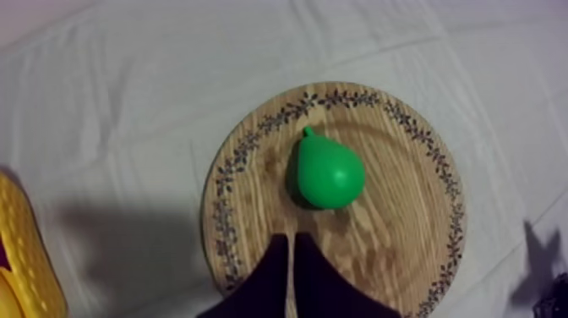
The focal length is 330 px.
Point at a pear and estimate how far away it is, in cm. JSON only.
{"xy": [330, 163], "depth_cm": 31.9}
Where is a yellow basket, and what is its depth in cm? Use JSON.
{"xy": [32, 299], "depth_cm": 20.1}
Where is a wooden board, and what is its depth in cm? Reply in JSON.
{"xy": [389, 239], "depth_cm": 36.2}
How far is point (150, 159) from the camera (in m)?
0.352
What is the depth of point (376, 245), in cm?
35.9
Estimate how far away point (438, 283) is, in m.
0.352
